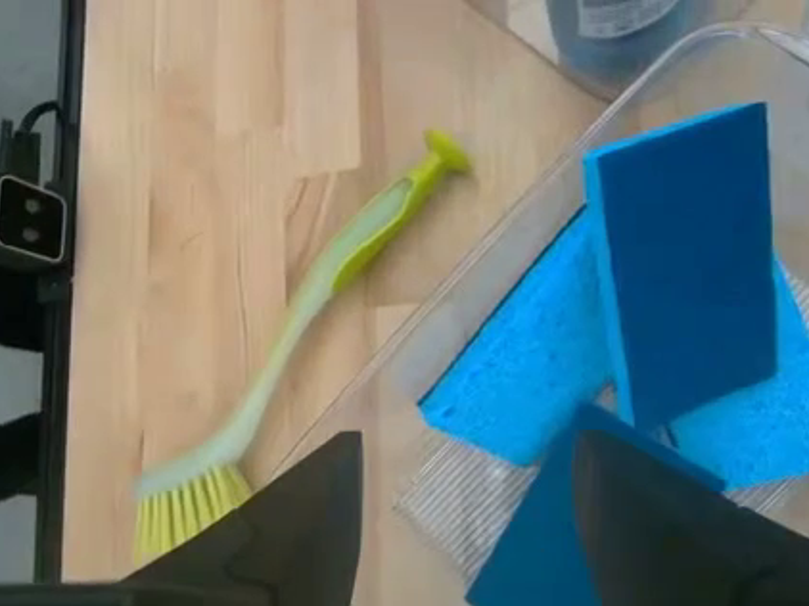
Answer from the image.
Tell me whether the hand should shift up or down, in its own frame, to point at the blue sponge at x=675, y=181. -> up
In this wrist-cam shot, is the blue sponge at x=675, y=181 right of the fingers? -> yes
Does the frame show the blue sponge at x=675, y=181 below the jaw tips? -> no
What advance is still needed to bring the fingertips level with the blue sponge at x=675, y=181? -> 11.2 cm
